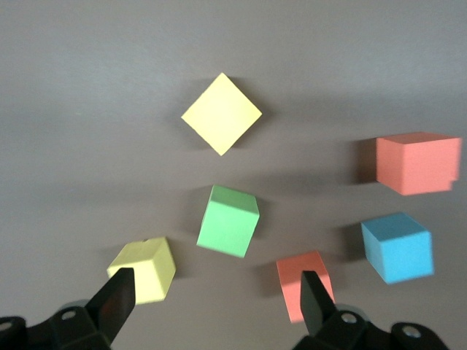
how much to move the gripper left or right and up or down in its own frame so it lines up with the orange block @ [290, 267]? right 86 mm, down 82 mm
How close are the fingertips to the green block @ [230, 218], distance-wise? 169 mm
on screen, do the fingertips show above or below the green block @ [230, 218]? below
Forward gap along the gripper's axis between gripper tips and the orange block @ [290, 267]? 220 mm
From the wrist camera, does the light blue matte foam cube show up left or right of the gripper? right
